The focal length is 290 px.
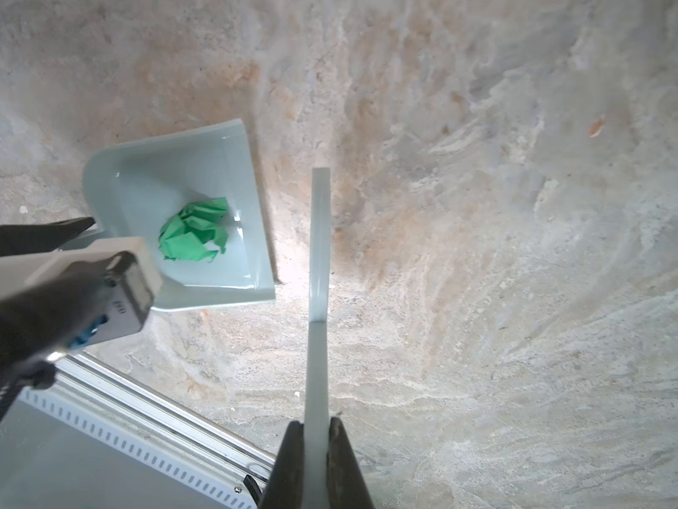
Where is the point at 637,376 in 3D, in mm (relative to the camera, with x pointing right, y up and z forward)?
(246, -95, 261)

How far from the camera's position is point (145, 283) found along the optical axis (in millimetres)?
139

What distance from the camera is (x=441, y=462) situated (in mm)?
312

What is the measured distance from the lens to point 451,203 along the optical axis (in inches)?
8.60

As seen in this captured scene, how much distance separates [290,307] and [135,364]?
0.197m

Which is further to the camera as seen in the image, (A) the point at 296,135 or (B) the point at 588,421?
(B) the point at 588,421

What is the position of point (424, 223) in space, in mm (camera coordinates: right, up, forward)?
(62, 20, 224)

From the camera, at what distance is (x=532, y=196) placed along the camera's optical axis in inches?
8.46

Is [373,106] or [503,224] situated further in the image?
[503,224]

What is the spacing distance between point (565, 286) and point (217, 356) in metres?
0.308

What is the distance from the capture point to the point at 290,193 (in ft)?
0.719

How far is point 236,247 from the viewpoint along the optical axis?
0.773 ft

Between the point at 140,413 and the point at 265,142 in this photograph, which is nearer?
the point at 265,142

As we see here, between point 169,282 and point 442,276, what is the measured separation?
0.240 metres

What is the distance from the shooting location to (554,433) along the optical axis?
0.946 ft

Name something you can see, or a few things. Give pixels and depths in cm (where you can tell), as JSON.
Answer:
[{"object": "green scrap", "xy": [193, 231], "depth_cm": 20.8}, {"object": "brush", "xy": [319, 229]}, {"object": "dustpan", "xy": [144, 185], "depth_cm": 21.7}]

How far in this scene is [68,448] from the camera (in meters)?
0.342

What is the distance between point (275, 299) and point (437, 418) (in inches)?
7.81
